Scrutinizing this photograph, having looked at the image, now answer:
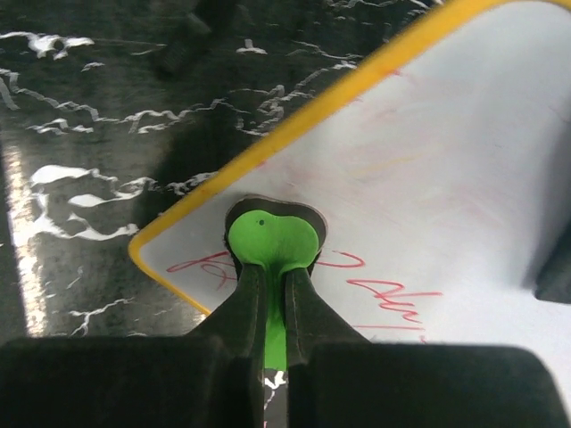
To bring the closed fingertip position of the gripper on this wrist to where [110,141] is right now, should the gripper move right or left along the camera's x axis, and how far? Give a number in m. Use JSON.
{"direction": "left", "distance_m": 0.084}

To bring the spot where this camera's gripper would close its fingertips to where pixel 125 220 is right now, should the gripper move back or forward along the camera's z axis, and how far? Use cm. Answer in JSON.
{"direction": "forward", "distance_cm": 6.1}

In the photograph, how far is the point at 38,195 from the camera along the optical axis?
0.630ft

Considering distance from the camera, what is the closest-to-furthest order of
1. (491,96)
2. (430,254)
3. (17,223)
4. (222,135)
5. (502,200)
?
1. (491,96)
2. (502,200)
3. (430,254)
4. (17,223)
5. (222,135)

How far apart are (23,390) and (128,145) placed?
0.635 ft

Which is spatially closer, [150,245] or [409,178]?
[409,178]

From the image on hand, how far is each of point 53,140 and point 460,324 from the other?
0.208 m

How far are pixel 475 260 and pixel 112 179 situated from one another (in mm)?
177

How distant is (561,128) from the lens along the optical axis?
0.095 meters

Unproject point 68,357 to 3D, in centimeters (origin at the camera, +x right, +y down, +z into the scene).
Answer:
(-1.9, 1.3, 3.3)

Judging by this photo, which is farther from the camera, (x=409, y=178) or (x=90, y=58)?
(x=90, y=58)

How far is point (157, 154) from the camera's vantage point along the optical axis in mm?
214

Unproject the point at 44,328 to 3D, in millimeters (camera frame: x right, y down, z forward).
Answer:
(-126, 60, 198)

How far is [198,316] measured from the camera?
0.231m

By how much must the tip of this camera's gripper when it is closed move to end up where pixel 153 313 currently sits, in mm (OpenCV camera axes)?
(-67, 38, 71)

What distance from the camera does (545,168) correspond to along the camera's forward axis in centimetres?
10.4

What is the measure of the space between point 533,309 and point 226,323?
0.118 m

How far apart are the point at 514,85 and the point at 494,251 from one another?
6.0cm

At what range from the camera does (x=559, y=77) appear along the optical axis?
8.7 centimetres

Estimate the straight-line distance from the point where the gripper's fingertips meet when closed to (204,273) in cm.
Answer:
3.2

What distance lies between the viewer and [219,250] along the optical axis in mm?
155

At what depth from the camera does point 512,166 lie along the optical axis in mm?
107

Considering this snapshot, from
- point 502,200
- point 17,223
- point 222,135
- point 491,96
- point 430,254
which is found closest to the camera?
point 491,96

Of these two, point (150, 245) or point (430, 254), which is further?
point (150, 245)

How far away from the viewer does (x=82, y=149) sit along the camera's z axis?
19.8 cm

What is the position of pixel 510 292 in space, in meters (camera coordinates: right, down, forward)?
(0.081, 0.029, 0.139)
